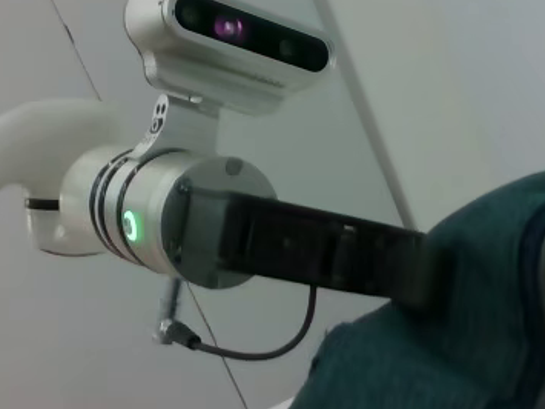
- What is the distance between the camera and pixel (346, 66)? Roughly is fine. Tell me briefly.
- Roughly 145 centimetres.
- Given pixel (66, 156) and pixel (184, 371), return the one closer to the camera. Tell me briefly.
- Going with pixel (66, 156).
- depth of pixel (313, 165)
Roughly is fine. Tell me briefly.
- About 148 centimetres.
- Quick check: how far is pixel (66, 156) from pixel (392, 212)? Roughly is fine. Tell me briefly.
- That's roughly 107 centimetres.
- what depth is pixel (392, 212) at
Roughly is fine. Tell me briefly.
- The camera is 152 centimetres from pixel (392, 212).
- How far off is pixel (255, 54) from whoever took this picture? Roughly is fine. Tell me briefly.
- Its depth is about 41 centimetres.
